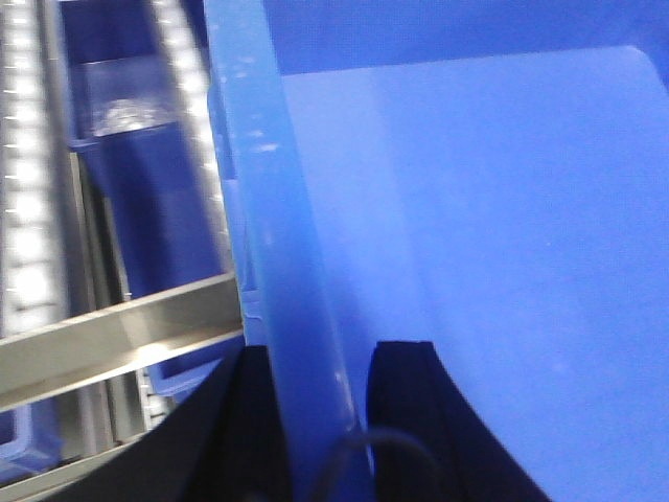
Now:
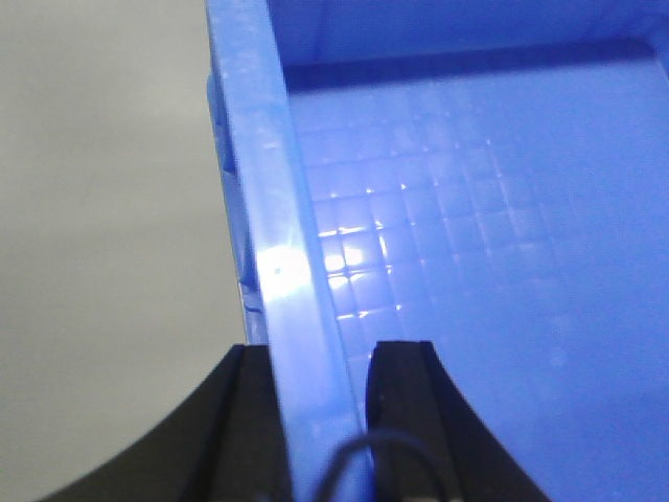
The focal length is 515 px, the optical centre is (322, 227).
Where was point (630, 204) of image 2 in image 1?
[634, 203]
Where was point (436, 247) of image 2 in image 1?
[438, 247]
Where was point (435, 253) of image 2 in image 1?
[437, 254]
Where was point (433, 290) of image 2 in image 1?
[435, 291]
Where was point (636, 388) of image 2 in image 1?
[640, 390]
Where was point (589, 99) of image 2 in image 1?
[592, 97]
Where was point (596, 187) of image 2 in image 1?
[600, 186]
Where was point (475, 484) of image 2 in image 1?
on the gripper
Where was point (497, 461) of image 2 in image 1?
on the gripper
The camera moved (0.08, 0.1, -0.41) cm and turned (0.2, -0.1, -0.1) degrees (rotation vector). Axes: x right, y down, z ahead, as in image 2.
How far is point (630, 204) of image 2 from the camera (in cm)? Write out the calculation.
In image 1: (634, 203)
Lens distortion: small
Without the rotation = (634, 203) rotated by (-0.2, 0.1, 0.1) degrees = (635, 205)
Shift in x = 635 - 630 = 5 px, too small to triangulate
Depth ~ 33.7 cm
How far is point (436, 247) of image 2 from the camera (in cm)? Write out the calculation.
In image 1: (438, 247)
Lens distortion: small
Without the rotation = (438, 247) rotated by (-0.2, 0.1, 0.1) degrees = (439, 249)
Shift in x = 439 - 436 = 3 px, too small to triangulate
Depth ~ 29.9 cm
